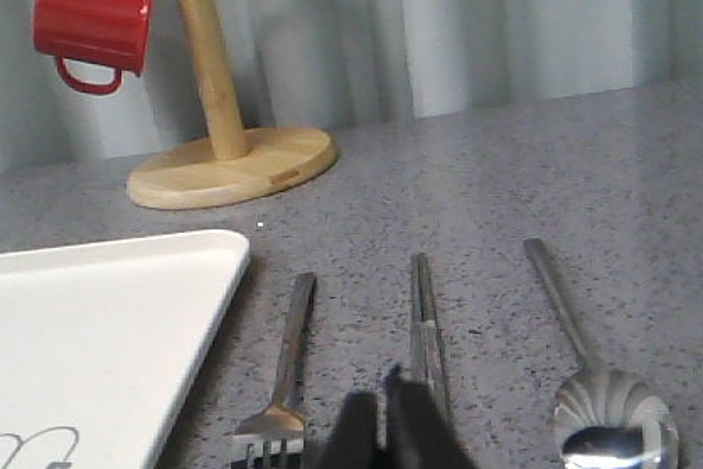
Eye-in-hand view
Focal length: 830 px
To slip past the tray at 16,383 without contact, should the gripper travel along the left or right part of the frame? Right
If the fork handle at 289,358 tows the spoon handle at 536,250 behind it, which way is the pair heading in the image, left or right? Left
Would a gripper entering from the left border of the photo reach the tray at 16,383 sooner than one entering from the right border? Yes
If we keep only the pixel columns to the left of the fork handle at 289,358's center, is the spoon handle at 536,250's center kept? No
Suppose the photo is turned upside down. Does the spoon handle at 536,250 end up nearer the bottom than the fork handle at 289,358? Yes
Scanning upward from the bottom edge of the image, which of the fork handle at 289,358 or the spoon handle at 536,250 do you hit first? The fork handle
